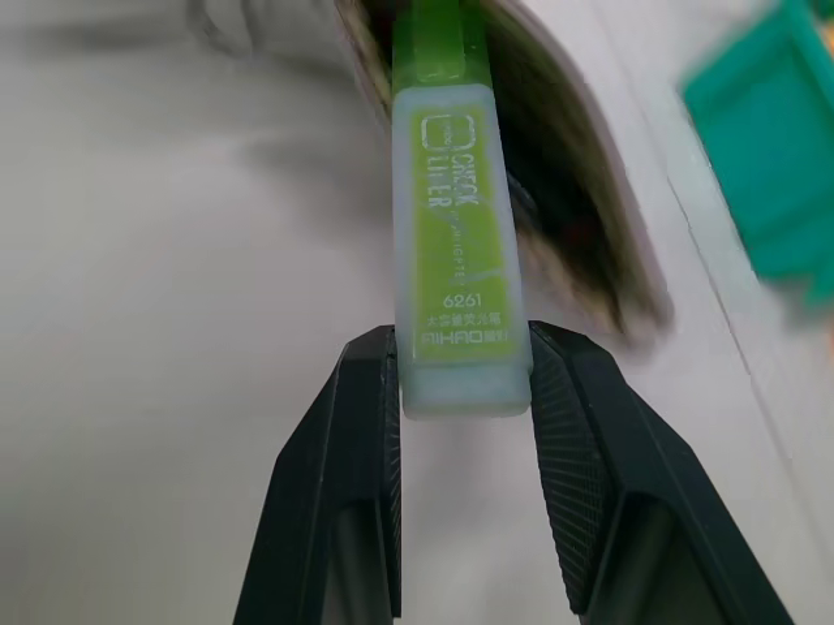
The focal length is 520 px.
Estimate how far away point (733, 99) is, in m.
0.296
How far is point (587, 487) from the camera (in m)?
0.064
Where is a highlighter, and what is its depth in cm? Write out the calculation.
Position in the image: (448, 248)
Edge pixels: (394, 211), (510, 205)
Apparent size = √((510 - 394)² + (211 - 205)²) = 116 px
Actual size ≈ 2.2 cm
Depth = focal length · actual size / apparent size = 520 · 2.2 / 116 = 9.9 cm
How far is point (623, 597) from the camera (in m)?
0.062
